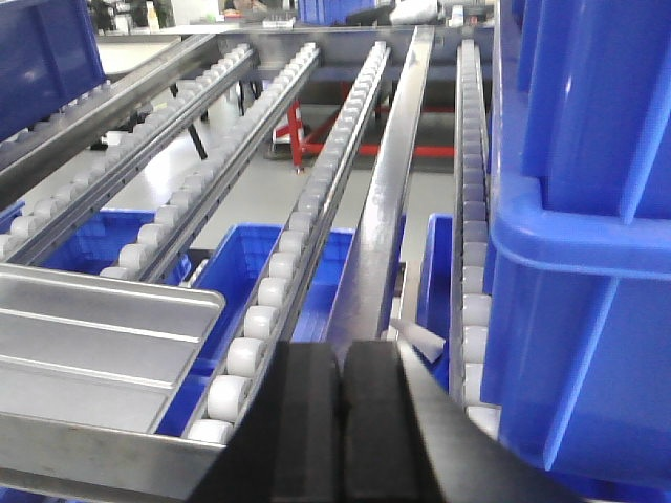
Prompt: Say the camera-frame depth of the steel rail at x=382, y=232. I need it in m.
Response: 0.467

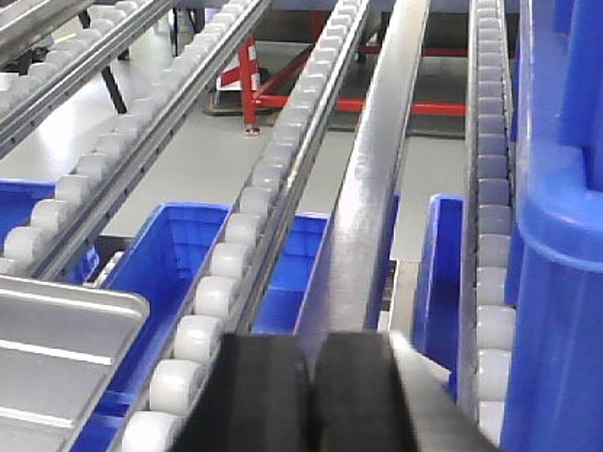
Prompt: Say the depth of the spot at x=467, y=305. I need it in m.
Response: 0.449

